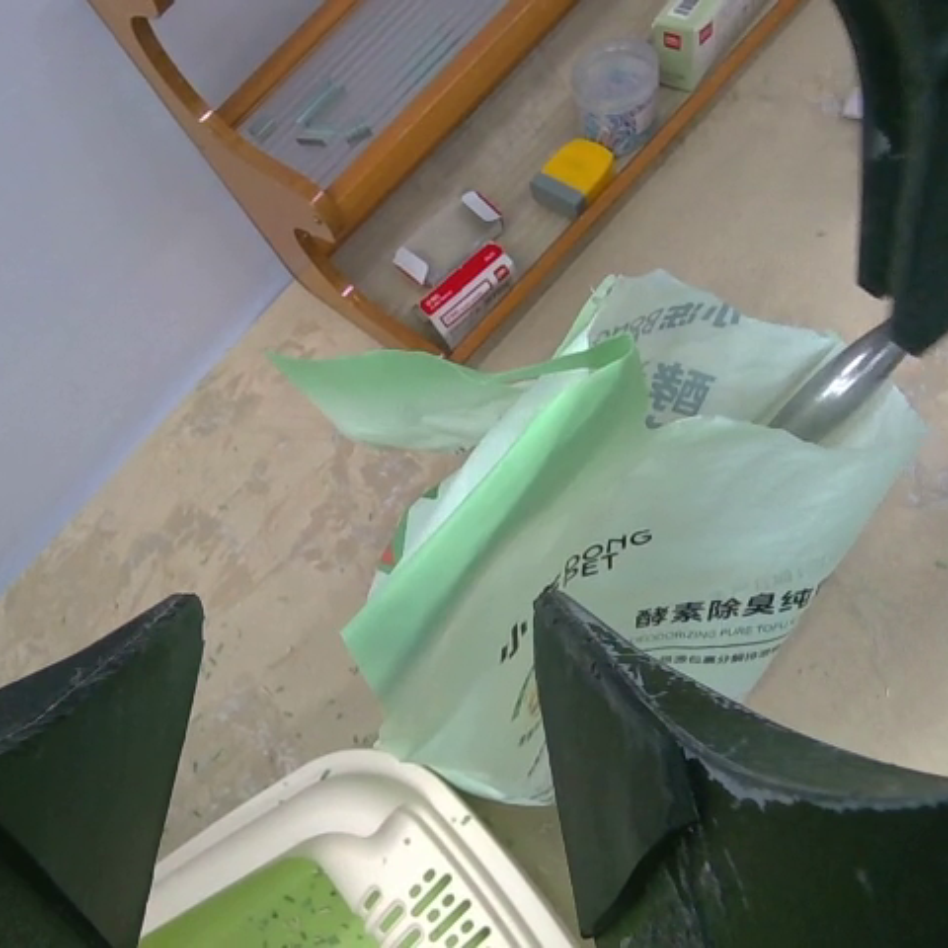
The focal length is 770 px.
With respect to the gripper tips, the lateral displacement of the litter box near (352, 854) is 0.02 m to the left.
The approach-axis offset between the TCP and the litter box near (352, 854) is 0.03 m.
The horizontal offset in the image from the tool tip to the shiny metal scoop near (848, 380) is 0.17 m to the right.
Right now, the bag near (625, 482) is 0.11 m from the gripper tips.
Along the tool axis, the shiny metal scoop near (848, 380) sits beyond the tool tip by 0.13 m.
